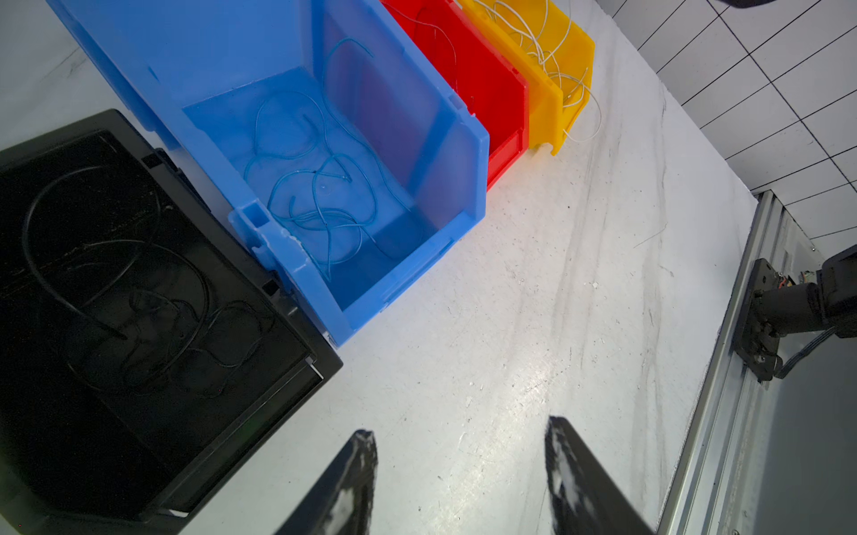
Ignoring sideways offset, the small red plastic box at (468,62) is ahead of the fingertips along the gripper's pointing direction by 293 millimetres.
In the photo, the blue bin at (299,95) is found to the left of the gripper.
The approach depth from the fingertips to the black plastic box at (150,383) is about 76 millimetres.
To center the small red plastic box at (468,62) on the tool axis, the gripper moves 26 millimetres right and 125 millimetres up.
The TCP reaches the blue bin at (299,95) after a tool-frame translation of 133 millimetres left, 97 millimetres up and 254 millimetres forward.
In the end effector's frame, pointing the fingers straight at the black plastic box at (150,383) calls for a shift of 184 millimetres left and 57 millimetres down.
